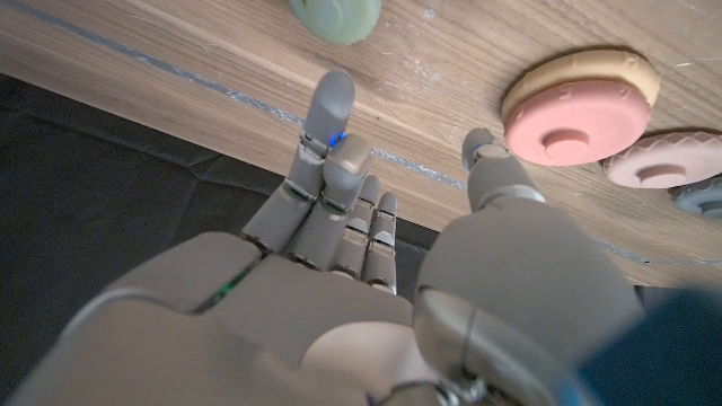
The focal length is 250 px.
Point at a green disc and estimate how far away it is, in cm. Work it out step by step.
Pixel: (336, 17)
Opposite edges: (301, 22), (376, 22)
Span in pixels = 376 - 301 = 75 px
True span ≈ 5.0 cm
Distance = focal length * true span / span in pixels = 250 * 5.0 / 75 = 16.7 cm
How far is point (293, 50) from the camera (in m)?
0.224
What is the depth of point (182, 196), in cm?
49.4
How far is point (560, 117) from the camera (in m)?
0.174
